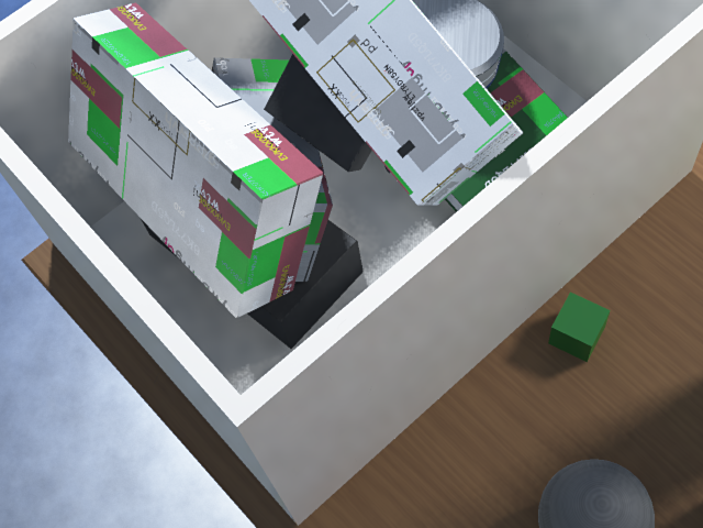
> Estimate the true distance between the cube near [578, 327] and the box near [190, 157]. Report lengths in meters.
0.300 m
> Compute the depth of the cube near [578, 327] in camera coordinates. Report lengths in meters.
0.731 m
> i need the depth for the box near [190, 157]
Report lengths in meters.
0.596 m
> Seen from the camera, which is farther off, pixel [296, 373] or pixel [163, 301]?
Pixel [163, 301]
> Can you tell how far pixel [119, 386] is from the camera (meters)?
1.582 m
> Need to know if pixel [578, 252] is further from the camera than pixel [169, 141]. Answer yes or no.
Yes
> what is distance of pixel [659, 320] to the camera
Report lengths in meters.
0.760 m
